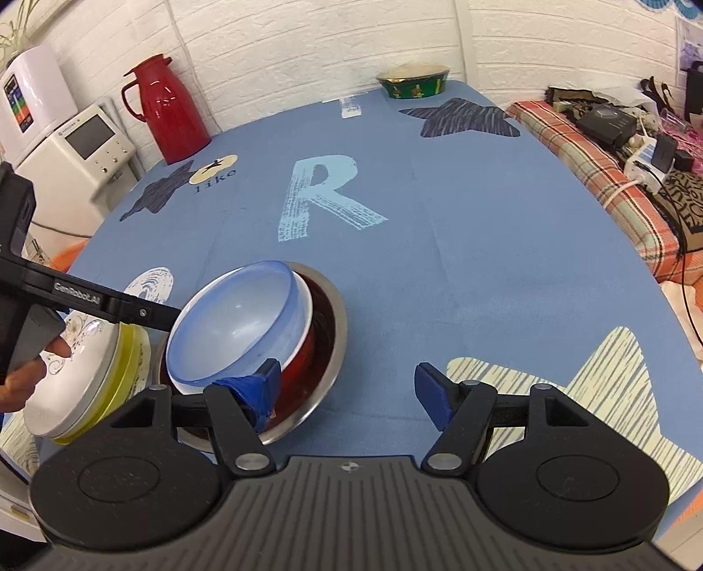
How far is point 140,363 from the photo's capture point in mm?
269

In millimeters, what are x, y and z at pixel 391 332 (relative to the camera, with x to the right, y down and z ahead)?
(29, 33, 236)

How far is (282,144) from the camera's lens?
1.853 ft

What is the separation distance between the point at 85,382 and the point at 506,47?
41.26 inches

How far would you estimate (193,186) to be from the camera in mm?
542

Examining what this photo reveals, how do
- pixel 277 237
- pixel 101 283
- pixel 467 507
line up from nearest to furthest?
pixel 467 507, pixel 277 237, pixel 101 283

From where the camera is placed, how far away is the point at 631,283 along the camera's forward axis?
203mm

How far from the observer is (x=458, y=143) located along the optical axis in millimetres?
413

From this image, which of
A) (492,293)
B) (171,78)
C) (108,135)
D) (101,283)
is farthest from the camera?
(108,135)

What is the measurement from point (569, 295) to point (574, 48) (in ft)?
2.856

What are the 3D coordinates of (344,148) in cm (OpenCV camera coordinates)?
(-1.1, -21.3, 47.7)

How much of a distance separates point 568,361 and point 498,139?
349mm

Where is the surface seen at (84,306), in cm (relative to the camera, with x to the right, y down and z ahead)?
(-16.9, 1.3, 15.6)

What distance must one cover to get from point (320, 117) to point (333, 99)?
0.508 feet

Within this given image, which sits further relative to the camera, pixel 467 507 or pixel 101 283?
pixel 101 283

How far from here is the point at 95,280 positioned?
41.7cm

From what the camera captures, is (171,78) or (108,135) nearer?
(171,78)

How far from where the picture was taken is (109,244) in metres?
0.493

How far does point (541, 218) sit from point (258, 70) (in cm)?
75.5

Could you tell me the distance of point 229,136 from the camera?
0.733 metres

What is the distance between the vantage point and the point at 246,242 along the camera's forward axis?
1.181ft

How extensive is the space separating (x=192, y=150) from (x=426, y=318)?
76.3cm

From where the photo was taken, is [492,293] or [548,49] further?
[548,49]
